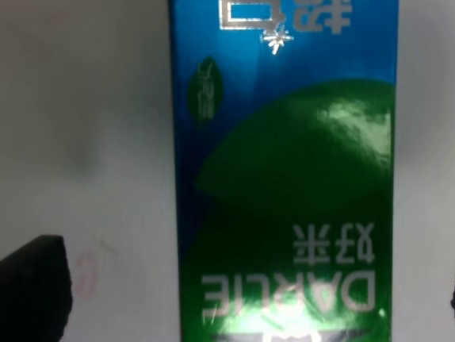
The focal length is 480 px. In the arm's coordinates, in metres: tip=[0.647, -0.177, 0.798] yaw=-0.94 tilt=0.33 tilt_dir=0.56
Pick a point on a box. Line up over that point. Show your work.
Box: pixel (284, 159)
Where the gripper would land: (265, 272)
Offset right in the image ≈ 0.004 m
Offset up in the image ≈ 0.028 m
Image right, in the arm's axes = (cos(yaw), sin(yaw)) = (cos(-0.94), sin(-0.94)) = (0.590, -0.808)
Image up, in the arm's axes = (-sin(yaw), cos(yaw)) = (0.808, 0.590)
Move = offset right × image right + offset up × image up = 0.004 × (0.590, -0.808) + 0.028 × (0.808, 0.590) = (0.025, 0.013) m
New position = tip + move = (0.647, -0.177) + (0.025, 0.013) = (0.672, -0.164) m
Distance to move = √(0.025² + 0.013²) = 0.028 m
Lined up before moving (within 0.02 m)? 0.028 ≥ 0.02, so no
